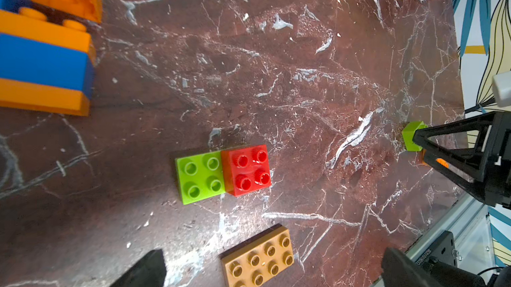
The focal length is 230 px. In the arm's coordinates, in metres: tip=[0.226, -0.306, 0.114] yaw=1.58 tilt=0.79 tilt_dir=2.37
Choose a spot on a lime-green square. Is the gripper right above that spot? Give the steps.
Lime-green square: at (199, 177)
Where the gripper would land: (199, 207)
Offset right in the image ≈ -0.004 m
Offset up in the image ≈ 0.022 m
Image right, in the arm's axes = (cos(yaw), sin(yaw)) = (cos(1.58), sin(1.58)) = (-0.009, 1.000)
Image up, in the arm's axes = (-sin(yaw), cos(yaw)) = (-1.000, -0.009)
Move = offset right × image right + offset up × image up = -0.004 × (-0.009, 1.000) + 0.022 × (-1.000, -0.009) = (-0.022, -0.004) m
New position = tip + move = (0.226, -0.306) + (-0.022, -0.004) = (0.204, -0.310) m
Length of the move = √((-0.022)² + (-0.004)²) = 0.022 m
Lined up (within 0.02 m)? 0.022 ≥ 0.02, so no
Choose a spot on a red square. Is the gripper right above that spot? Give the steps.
Red square: at (247, 169)
Where the gripper would land: (199, 207)
Offset right in the image ≈ 0.025 m
Offset up in the image ≈ 0.028 m
Image right, in the arm's axes = (cos(yaw), sin(yaw)) = (cos(1.58), sin(1.58)) = (-0.009, 1.000)
Image up, in the arm's axes = (-sin(yaw), cos(yaw)) = (-1.000, -0.009)
Move = offset right × image right + offset up × image up = 0.025 × (-0.009, 1.000) + 0.028 × (-1.000, -0.009) = (-0.028, 0.025) m
New position = tip + move = (0.226, -0.306) + (-0.028, 0.025) = (0.198, -0.281) m
Length of the move = √((-0.028)² + 0.025²) = 0.038 m
Lined up (within 0.02 m)? 0.038 ≥ 0.02, so no
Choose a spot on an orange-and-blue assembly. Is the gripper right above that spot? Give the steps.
Orange-and-blue assembly: at (20, 35)
Where the gripper would land: (199, 207)
Offset right in the image ≈ -0.093 m
Offset up in the image ≈ 0.094 m
Image right, in the arm's axes = (cos(yaw), sin(yaw)) = (cos(1.58), sin(1.58)) = (-0.009, 1.000)
Image up, in the arm's axes = (-sin(yaw), cos(yaw)) = (-1.000, -0.009)
Move = offset right × image right + offset up × image up = -0.093 × (-0.009, 1.000) + 0.094 × (-1.000, -0.009) = (-0.093, -0.094) m
New position = tip + move = (0.226, -0.306) + (-0.093, -0.094) = (0.133, -0.400) m
Length of the move = √((-0.093)² + (-0.094)²) = 0.132 m
Lined up (within 0.02 m)? 0.132 ≥ 0.02, so no
